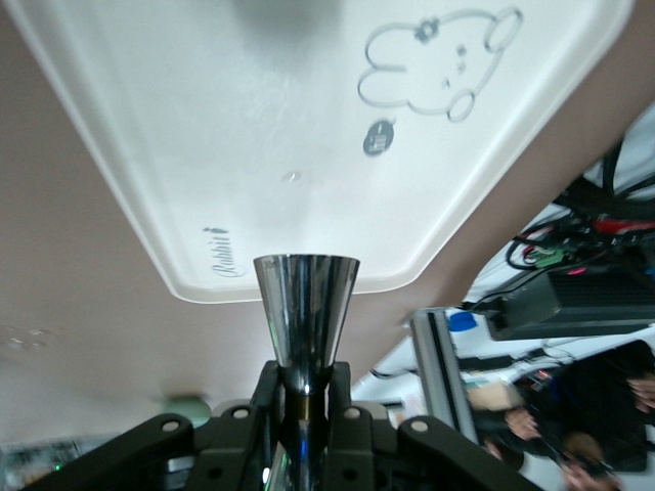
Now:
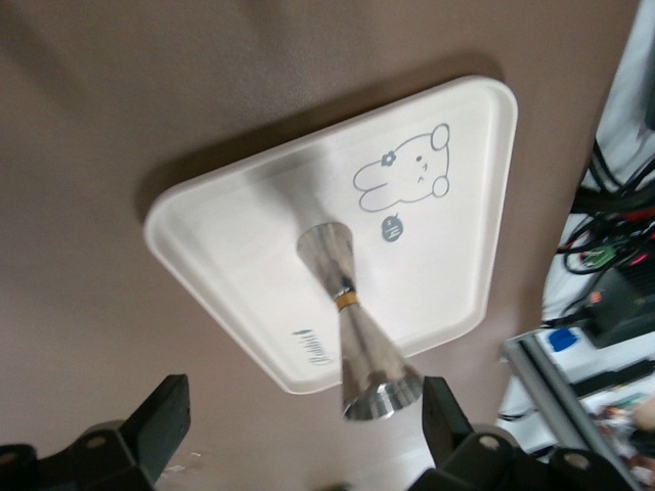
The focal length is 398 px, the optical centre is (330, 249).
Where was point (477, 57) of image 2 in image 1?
out of view
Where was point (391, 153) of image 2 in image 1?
[435, 24]
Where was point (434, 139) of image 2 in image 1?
[495, 31]
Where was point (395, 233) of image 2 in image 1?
[379, 147]
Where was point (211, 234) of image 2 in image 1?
[128, 31]
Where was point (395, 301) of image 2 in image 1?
[337, 232]
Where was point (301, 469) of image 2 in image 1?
[164, 373]
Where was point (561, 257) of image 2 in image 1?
[511, 244]
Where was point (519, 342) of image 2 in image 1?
[429, 313]
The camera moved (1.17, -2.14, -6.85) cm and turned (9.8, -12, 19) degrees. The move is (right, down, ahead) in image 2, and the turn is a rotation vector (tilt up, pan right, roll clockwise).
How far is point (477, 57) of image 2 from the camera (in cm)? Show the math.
In image 1: out of view, so can't triangulate
Depth ~ 20.0 cm
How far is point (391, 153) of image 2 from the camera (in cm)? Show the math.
In image 1: (435, 24)
Lens distortion: small
With the camera's turn undone = (435, 24) rotated by (-9.8, 12, -19) degrees = (447, 62)
Disparity in y = 62 - 153 = -91 px
Pixels from centre = 62 - 249 = -187 px
Depth = (focal length * move down - pixels from centre * move ahead) / disparity = (398 * (-2.14) - (-187) * (-6.85)) / (-91) = (-851.72 - 1280.95) / (-91) = -2132.67 / (-91) = 23.4 cm
